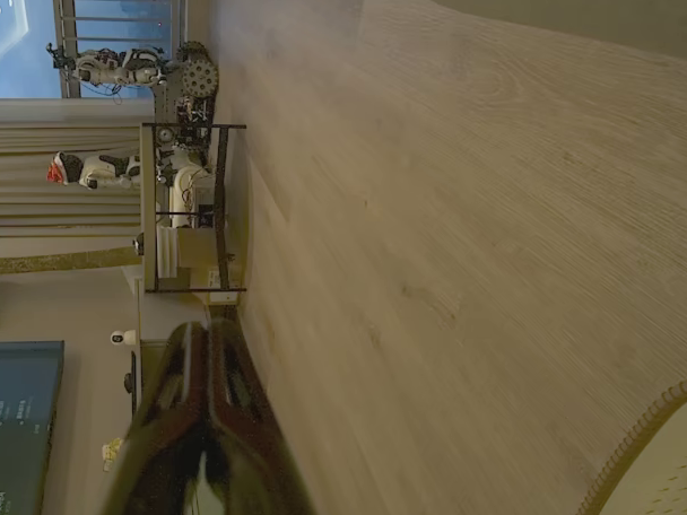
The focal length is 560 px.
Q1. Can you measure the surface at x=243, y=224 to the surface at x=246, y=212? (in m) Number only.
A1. 0.08

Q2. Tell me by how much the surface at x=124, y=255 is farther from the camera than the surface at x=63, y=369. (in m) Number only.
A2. 0.45

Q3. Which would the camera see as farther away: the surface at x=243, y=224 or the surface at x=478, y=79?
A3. surface at x=243, y=224

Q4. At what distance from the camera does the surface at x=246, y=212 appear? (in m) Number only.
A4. 2.53

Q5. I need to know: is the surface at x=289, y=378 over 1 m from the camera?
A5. yes

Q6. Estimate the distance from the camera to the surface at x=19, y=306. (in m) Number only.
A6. 2.90

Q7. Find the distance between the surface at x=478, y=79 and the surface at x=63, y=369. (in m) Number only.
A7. 2.41

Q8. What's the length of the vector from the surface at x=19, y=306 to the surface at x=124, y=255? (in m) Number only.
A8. 0.67

